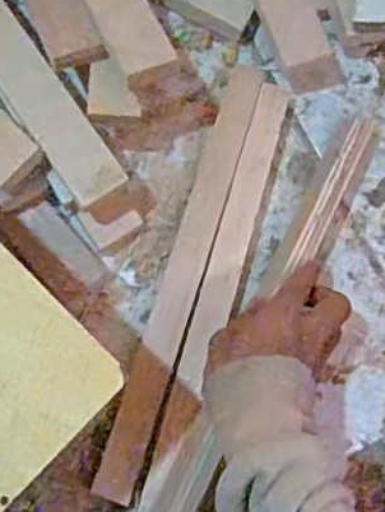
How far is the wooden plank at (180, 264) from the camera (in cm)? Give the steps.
Edge pixels: (253, 67), (108, 503)
True size ≈ 34.7 cm
Size in the image = √((253 − 108)² + (503 − 67)²) = 459 px
Focal length ≈ 720 px
Depth = focal length × true size / size in the image = 720 × 34.7 / 459 = 54.4 cm
